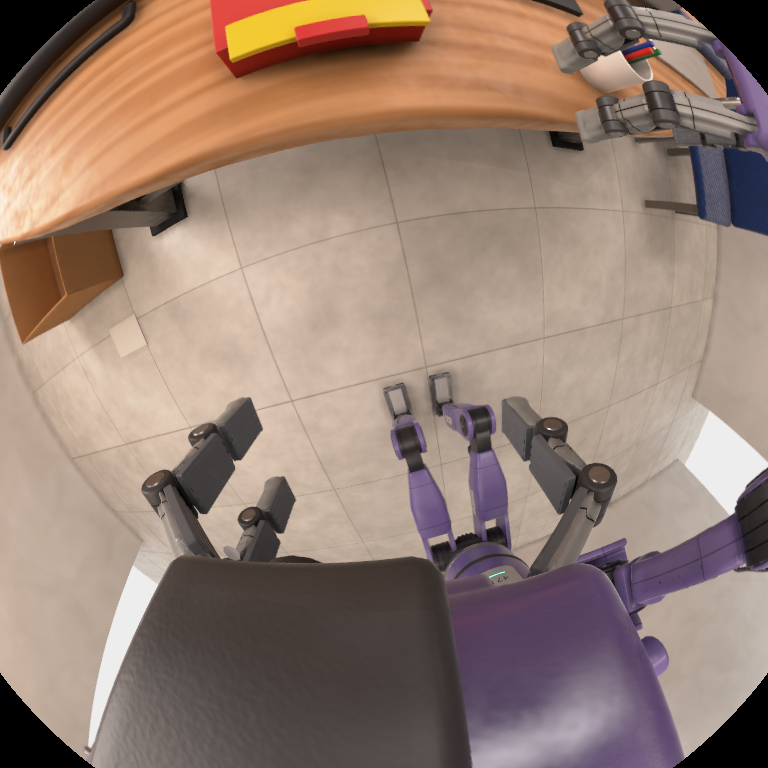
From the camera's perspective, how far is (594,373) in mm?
1357

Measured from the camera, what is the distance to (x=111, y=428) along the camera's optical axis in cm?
117.9

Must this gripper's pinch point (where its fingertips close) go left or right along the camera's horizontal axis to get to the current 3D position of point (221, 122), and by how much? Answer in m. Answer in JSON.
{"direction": "left", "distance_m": 0.185}

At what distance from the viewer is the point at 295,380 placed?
118.6 cm

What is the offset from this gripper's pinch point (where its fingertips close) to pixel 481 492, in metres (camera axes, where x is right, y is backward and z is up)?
(0.283, -0.617, -0.286)

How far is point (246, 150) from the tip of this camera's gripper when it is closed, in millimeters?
349

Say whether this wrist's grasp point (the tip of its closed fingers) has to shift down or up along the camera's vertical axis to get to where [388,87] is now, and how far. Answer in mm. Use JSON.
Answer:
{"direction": "up", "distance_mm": 358}

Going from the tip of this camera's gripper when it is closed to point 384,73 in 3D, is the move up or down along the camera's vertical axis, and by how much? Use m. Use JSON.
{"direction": "up", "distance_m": 0.377}

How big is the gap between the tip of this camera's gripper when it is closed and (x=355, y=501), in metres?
1.579

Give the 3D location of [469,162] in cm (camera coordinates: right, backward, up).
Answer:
(32.3, -83.7, 83.6)

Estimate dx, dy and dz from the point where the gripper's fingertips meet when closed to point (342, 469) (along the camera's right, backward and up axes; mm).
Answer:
(-215, -1297, -415)

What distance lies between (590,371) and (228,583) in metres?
1.777

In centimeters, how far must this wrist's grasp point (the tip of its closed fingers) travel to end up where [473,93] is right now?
39.0

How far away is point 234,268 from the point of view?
938mm

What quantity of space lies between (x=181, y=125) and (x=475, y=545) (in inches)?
40.11

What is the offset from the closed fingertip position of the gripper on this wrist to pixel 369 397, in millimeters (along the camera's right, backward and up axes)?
(-63, -1112, -31)

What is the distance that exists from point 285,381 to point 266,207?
70.8cm

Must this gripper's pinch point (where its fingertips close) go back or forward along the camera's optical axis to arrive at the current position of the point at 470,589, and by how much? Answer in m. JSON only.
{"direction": "back", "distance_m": 0.112}

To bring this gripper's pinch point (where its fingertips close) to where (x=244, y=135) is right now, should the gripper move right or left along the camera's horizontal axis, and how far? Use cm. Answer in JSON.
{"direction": "left", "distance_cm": 15.5}

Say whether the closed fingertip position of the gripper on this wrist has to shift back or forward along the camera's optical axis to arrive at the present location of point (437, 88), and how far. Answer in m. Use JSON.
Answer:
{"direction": "forward", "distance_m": 0.052}
